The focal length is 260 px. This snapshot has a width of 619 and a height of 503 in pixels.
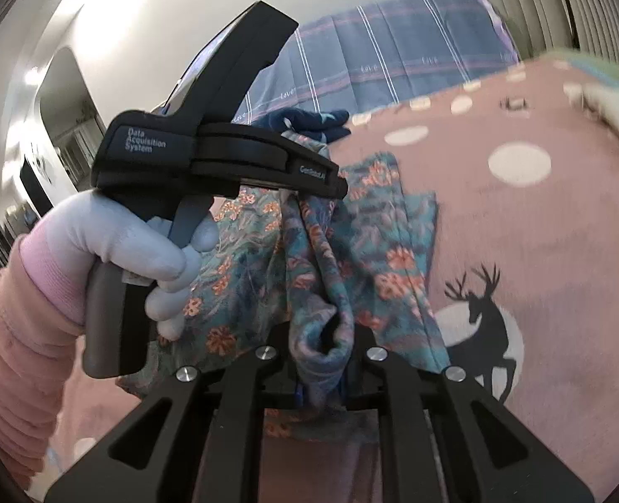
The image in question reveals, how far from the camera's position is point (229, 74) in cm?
8.5

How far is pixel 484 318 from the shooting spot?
4.69 inches

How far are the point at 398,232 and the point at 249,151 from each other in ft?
0.414

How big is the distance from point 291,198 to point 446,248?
4.54 inches

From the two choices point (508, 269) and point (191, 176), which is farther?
point (508, 269)

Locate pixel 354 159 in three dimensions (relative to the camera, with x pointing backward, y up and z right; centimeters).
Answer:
(-32.6, 12.3, 6.1)

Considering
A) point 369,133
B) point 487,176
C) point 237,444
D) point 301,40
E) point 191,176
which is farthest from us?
point 301,40

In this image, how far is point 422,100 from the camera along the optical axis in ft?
2.196

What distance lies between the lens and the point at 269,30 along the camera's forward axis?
0.294 ft

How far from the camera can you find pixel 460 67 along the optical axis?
0.678m

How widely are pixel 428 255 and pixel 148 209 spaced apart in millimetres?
171

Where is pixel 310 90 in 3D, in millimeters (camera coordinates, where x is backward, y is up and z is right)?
(-897, 653, -3)

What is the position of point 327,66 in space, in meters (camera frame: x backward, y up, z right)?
(-0.851, 0.757, 0.066)

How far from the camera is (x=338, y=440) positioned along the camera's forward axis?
102mm

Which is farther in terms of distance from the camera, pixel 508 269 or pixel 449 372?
pixel 508 269

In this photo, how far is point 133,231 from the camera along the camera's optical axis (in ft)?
0.284

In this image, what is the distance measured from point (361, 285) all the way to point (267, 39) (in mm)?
148

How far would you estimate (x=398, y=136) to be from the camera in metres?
0.336

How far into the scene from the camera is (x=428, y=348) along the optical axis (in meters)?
0.109

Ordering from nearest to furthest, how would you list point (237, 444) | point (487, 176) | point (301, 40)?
1. point (237, 444)
2. point (487, 176)
3. point (301, 40)

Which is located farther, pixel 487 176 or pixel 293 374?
pixel 487 176

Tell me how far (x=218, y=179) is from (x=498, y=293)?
0.163 m

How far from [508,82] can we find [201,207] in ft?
2.530
